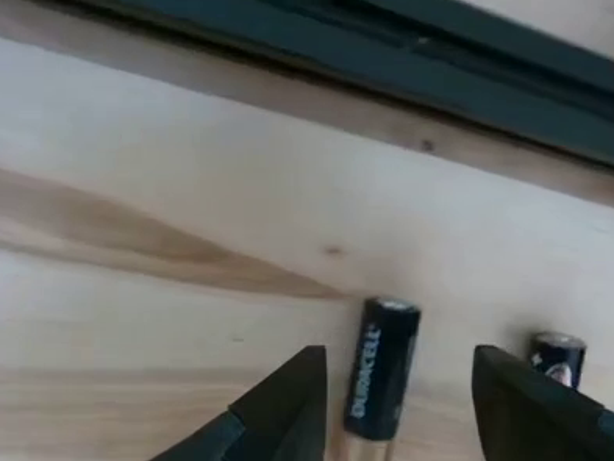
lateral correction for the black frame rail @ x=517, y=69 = right
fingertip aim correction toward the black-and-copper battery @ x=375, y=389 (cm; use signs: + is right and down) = (-0.5, 1.3)
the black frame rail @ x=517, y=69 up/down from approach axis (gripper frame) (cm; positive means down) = -6.1
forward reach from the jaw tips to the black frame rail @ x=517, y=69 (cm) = 2.4
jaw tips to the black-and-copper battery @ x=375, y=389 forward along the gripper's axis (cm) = 1.2
